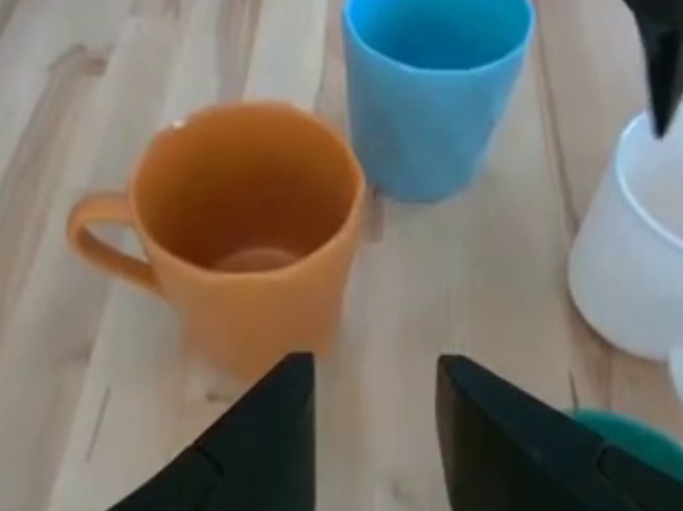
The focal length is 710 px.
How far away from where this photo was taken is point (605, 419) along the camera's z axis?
0.209 metres

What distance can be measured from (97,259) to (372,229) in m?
0.142

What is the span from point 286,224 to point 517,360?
12.3 cm

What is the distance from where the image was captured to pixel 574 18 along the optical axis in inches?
18.70

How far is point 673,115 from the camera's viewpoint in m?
0.281

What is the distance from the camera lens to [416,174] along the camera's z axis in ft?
1.201

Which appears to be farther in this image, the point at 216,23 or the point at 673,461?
the point at 216,23

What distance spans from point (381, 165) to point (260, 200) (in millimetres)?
81

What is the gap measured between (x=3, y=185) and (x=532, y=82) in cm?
31.4

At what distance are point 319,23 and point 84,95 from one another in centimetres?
15.7

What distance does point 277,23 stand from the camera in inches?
18.40

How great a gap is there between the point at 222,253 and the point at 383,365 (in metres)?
0.090

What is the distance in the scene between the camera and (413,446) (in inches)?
12.00

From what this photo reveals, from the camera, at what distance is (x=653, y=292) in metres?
0.285

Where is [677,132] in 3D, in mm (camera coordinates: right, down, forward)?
(141, -51, 301)

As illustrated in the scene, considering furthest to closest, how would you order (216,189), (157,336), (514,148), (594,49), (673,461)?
(594,49), (514,148), (157,336), (216,189), (673,461)

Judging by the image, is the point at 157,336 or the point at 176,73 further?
the point at 176,73

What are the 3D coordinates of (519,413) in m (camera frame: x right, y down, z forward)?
(0.021, 0.019, 0.084)

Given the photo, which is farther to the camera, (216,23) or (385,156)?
(216,23)

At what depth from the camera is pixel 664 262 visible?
10.61 inches

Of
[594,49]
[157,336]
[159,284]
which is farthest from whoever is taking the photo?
[594,49]

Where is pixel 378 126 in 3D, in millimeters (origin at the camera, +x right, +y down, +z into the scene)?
(18, -62, 345)

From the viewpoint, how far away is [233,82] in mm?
434
